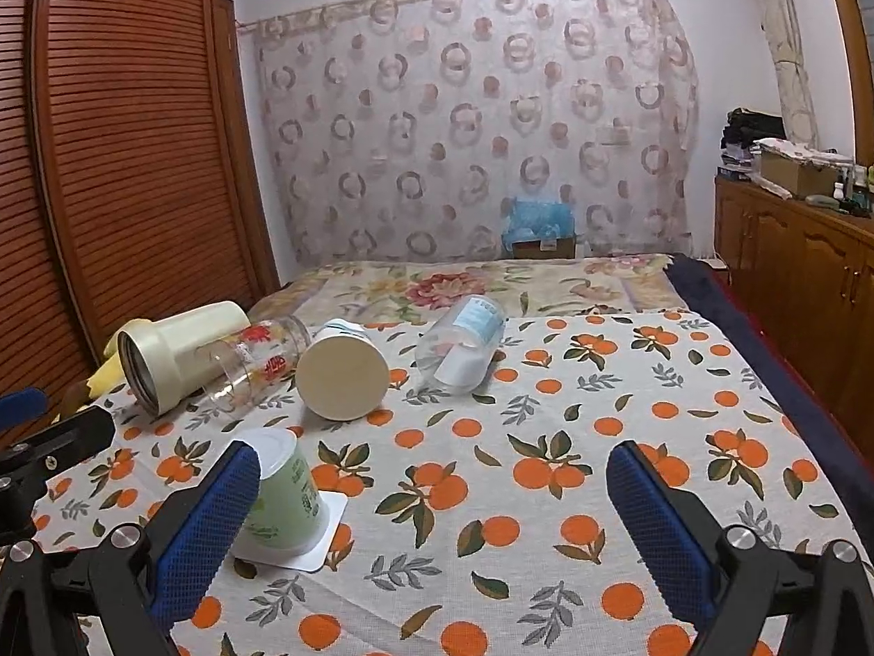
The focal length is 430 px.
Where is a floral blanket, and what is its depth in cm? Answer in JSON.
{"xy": [359, 293], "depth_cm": 140.4}
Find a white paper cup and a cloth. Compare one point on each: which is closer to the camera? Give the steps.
White paper cup: at (344, 371), depth ~ 31.9 cm
Cloth: at (437, 635), depth ~ 16.0 cm
Compare the depths: 16.0 < 31.9
Closer: cloth
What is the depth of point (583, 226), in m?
2.083
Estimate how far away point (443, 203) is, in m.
2.196
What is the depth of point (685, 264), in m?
1.286
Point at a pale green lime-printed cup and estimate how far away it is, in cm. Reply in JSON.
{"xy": [286, 519], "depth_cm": 20.2}
